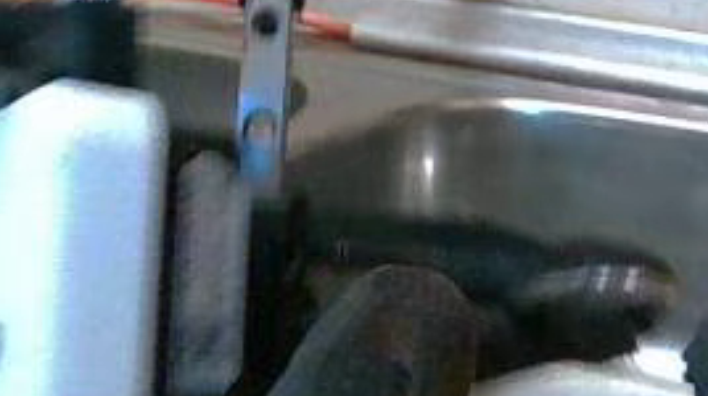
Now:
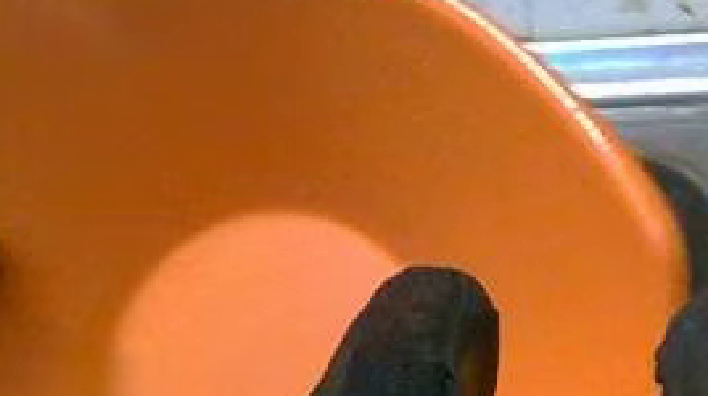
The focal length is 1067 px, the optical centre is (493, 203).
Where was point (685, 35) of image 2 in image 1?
out of view
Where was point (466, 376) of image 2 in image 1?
on the gripper
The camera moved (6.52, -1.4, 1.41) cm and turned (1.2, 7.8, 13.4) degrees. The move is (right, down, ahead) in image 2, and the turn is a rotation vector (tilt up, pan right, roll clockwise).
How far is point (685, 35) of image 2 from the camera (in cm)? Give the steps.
In image 1: out of view, so can't triangulate
Depth by eye: about 57.9 cm
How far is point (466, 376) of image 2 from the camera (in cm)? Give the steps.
In image 1: it moves with the camera, so can't triangulate
Depth by eye: about 8.5 cm
